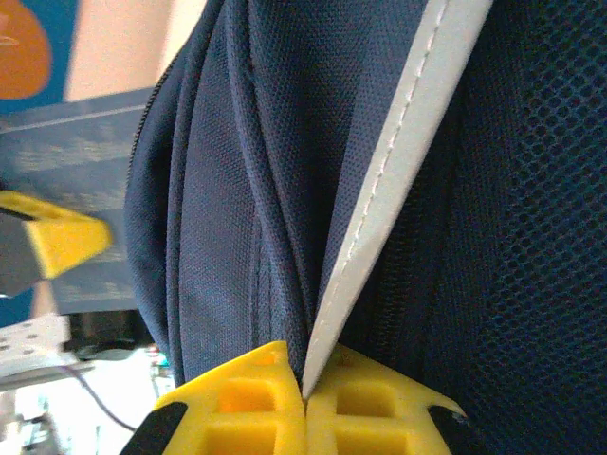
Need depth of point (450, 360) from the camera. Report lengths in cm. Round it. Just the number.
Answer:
9
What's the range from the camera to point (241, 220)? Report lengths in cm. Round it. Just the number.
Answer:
10
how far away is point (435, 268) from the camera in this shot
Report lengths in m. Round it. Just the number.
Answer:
0.08
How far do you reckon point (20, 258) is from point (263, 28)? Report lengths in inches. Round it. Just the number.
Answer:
8
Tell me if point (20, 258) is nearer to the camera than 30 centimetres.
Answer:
Yes
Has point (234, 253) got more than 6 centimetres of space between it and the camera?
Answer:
Yes
